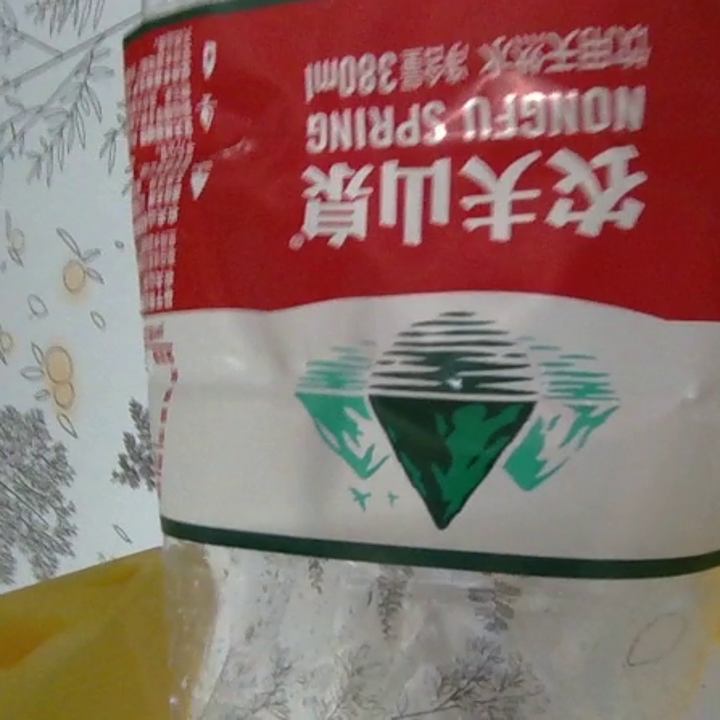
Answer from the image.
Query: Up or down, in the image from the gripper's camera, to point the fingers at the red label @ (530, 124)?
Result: Direction: up.
